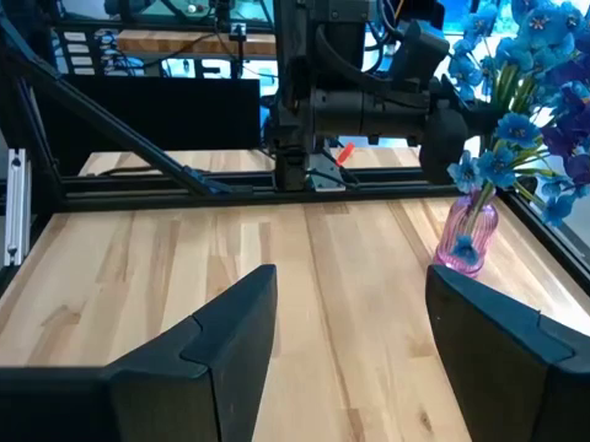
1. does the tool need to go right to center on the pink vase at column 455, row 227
yep
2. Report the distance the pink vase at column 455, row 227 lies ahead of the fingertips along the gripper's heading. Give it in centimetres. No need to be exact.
The pink vase at column 455, row 227: 38cm.
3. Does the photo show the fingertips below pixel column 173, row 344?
Nope.
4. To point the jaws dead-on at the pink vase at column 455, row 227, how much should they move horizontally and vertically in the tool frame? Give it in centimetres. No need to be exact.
The gripper should go 16cm to the right and 14cm down.
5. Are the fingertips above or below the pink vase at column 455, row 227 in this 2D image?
The fingertips appear below the pink vase at column 455, row 227 in the 2D image.
